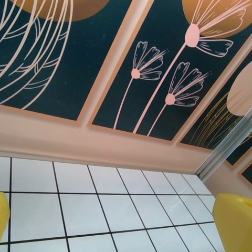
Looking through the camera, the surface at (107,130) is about 0.581m away.
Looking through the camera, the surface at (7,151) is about 0.481m away.
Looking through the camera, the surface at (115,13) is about 0.405m away.
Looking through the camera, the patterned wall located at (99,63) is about 0.453m away.
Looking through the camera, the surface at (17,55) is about 0.378m away.
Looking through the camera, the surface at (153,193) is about 0.623m away.
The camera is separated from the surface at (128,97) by 0.540m.
